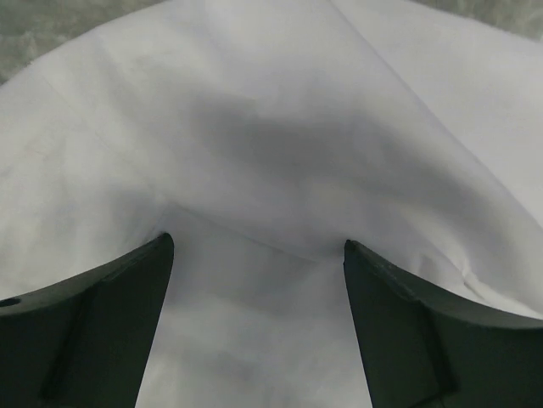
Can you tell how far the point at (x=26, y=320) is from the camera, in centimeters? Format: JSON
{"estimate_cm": 6.2}

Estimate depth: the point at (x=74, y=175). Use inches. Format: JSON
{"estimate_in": 5.5}

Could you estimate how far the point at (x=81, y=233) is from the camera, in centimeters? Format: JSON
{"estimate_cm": 14.5}

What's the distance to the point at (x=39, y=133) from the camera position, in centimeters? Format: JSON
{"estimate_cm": 13.3}

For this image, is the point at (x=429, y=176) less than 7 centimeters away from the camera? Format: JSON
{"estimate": false}

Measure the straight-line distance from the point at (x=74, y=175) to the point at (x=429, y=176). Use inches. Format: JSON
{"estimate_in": 6.4}

